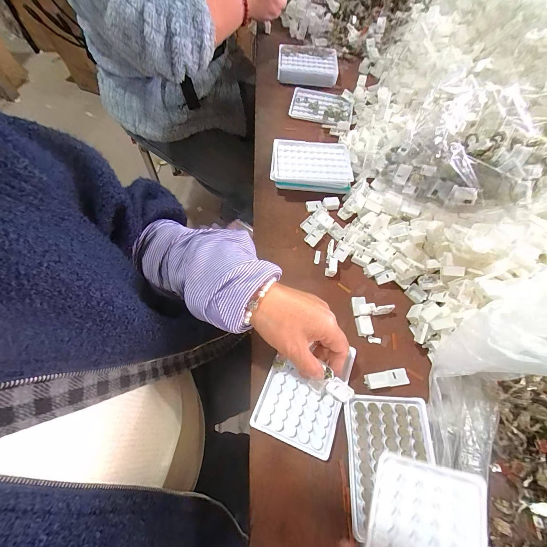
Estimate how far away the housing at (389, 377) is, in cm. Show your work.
Endpoints: (364, 383), (407, 376)
Physical size ~ 5.6 cm
Size in the image = sqrt((407 - 364)**2 + (383 - 376)**2) = 44 px
Focal length ~ 260 px
Depth = focal length * physical size / size in the image = 260 * 5.6 / 44 = 33.1 cm
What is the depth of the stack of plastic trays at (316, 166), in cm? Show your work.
Endpoints: (270, 163), (352, 170)
Physical size ~ 14.3 cm
Size in the image = sqrt((352 - 270)**2 + (170 - 163)**2) = 82 px
Depth = focal length * physical size / size in the image = 260 * 14.3 / 82 = 45.3 cm
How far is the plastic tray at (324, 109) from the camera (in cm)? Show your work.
Endpoints: (291, 101), (352, 114)
Physical size ~ 13.3 cm
Size in the image = sqrt((352 - 291)**2 + (114 - 101)**2) = 62 px
Depth = focal length * physical size / size in the image = 260 * 13.3 / 62 = 55.8 cm
